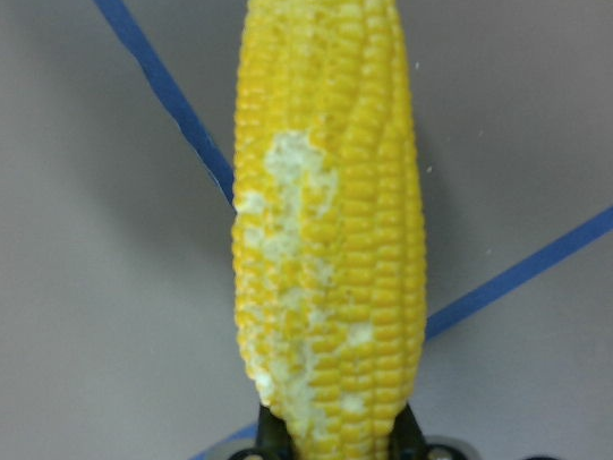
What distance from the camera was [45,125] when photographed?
0.23 meters

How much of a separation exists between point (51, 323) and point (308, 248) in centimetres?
17.4

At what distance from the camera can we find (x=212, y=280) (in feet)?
0.79

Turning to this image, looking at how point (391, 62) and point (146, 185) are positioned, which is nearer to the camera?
point (391, 62)

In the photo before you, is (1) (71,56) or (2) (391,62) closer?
(2) (391,62)

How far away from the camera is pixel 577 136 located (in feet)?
0.79

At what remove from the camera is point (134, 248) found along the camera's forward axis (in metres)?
0.24

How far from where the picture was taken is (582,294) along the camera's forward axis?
252 millimetres

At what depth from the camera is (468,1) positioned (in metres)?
0.23

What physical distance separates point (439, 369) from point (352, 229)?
6.27 inches

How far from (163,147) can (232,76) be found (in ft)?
0.14

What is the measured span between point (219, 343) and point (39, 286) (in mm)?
87

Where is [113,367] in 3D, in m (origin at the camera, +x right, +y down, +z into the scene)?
(-0.091, 0.065, 0.246)

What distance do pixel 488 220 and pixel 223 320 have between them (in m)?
0.13

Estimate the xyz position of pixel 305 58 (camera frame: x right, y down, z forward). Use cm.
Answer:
(0.0, -3.8, 11.7)

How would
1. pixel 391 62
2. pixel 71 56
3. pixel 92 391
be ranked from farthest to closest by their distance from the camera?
pixel 92 391
pixel 71 56
pixel 391 62

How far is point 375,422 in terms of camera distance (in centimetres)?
13.1

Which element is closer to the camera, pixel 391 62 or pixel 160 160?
pixel 391 62

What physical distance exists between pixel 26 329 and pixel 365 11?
0.692ft

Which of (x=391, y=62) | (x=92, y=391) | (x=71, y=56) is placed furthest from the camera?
(x=92, y=391)

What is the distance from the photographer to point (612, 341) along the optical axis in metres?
0.26

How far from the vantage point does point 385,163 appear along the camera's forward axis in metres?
0.12

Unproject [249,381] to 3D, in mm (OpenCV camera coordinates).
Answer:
(-27, 72, 251)
